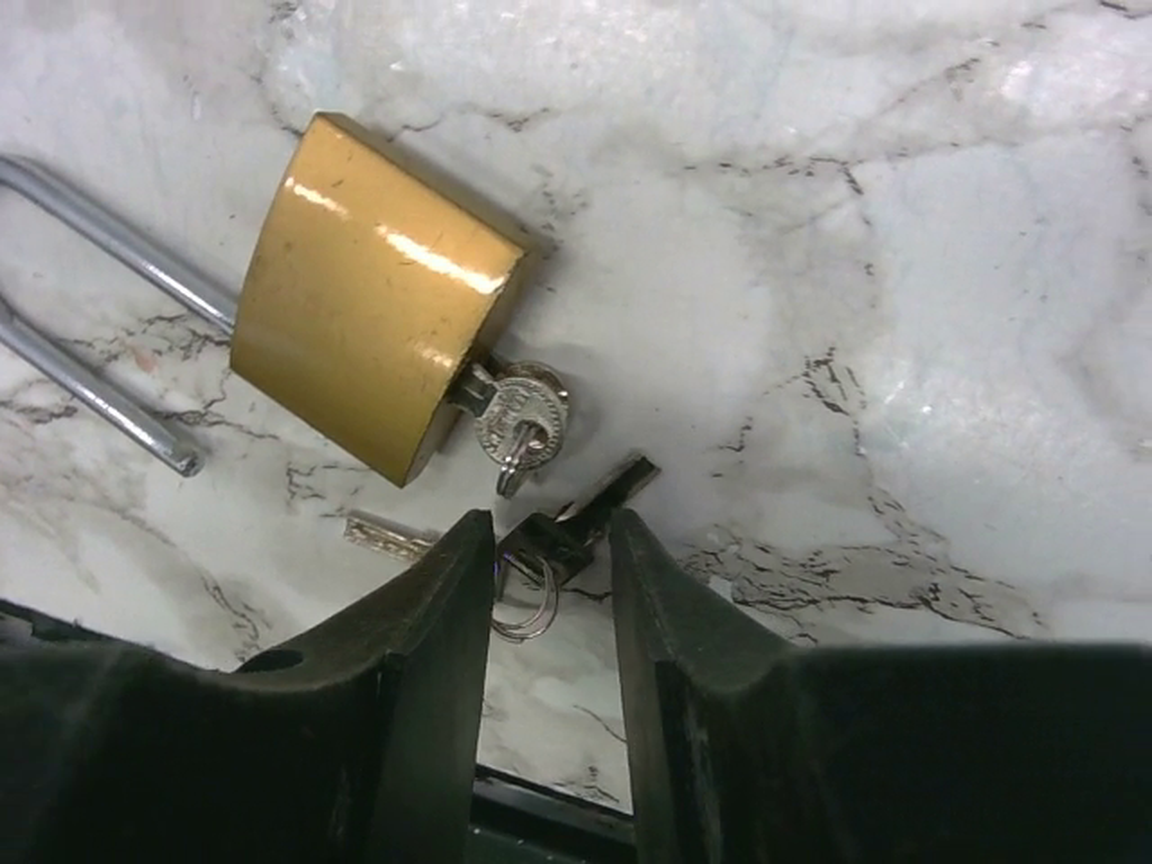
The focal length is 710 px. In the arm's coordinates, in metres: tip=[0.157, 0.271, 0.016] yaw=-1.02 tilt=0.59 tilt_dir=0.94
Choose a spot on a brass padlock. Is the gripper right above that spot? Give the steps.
Brass padlock: at (382, 287)
Spot straight below the gripper: (556, 522)
Offset right in the picture ≈ -0.025 m
Offset up in the picture ≈ 0.052 m
Picture right, in the arm's axes = (cos(yaw), sin(yaw)) = (cos(-1.02), sin(-1.02)) = (0.523, -0.852)
Picture up, in the arm's axes = (-sin(yaw), cos(yaw)) = (0.852, 0.523)
Move = offset right × picture right + offset up × picture up = -0.025 × (0.523, -0.852) + 0.052 × (0.852, 0.523) = (0.031, 0.048) m
New position = tip + move = (0.157, 0.271) + (0.031, 0.048) = (0.188, 0.319) m
Distance to move = √(0.031² + 0.048²) = 0.057 m
Lined up (within 0.02 m)? 0.057 ≥ 0.02, so no
